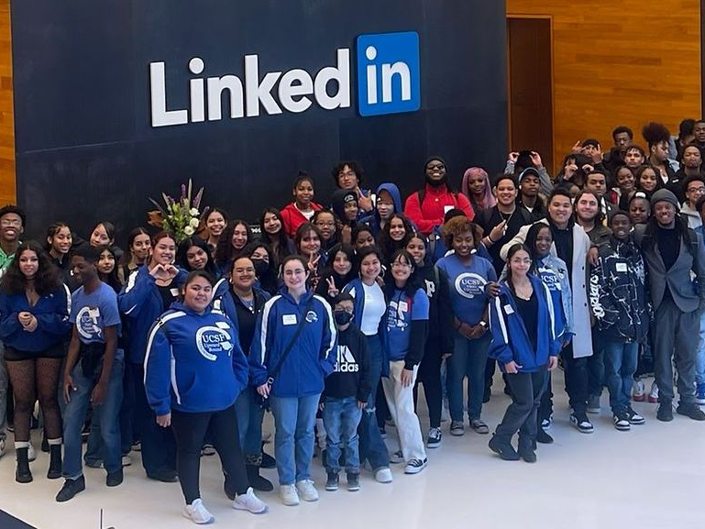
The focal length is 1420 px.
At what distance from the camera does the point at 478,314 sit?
348 inches

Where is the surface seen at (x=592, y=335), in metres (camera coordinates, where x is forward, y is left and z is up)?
(9.18, -1.55, -0.45)

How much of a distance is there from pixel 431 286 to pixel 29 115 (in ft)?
10.3

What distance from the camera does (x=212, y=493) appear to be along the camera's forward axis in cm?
823

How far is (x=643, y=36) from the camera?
15.4 m

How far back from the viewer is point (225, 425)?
771cm

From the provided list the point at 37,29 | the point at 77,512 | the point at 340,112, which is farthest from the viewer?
the point at 340,112

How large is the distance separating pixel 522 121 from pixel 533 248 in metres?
8.56

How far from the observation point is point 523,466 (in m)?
8.64

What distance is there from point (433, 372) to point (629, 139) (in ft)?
13.3

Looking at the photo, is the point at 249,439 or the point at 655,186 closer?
the point at 249,439

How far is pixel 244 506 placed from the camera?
7943mm

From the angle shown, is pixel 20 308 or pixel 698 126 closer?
pixel 20 308

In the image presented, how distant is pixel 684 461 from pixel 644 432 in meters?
0.57

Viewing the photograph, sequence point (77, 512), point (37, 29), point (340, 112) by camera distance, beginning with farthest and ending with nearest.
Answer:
1. point (340, 112)
2. point (37, 29)
3. point (77, 512)

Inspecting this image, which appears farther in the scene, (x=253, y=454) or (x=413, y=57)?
(x=413, y=57)

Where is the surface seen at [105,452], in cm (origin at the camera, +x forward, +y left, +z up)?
(833, 144, -110)

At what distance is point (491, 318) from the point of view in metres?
8.53

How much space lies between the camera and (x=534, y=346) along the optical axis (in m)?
8.53

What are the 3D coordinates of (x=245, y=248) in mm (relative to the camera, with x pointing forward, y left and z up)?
(8596, 647, 94)

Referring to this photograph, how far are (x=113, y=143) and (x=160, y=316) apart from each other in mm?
2917

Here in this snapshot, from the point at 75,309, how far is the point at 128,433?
0.99 metres

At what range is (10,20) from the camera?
966cm
